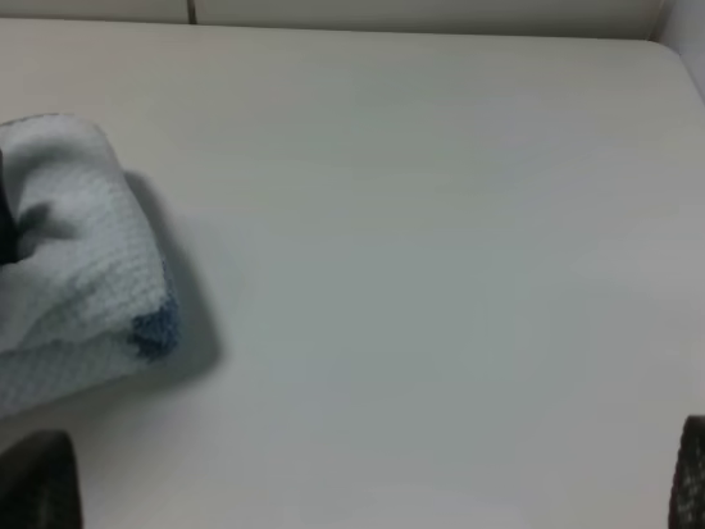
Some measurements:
Where along the depth axis is the spot at pixel (499, 154), counting from the camera? Don't use digits.
fifty-seven centimetres
Where along the depth axis is the spot at pixel (244, 474), counting from the camera? Don't use digits.
thirty-nine centimetres
Where along the depth axis is the spot at pixel (348, 472), counting from the camera? Don't use digits.
forty centimetres
Where along the depth axis is the spot at pixel (73, 154), counting from the camera? Don't use digits.
forty-four centimetres
Where along the depth axis is the spot at pixel (282, 41), counting from the camera? Don't use digits.
sixty-four centimetres
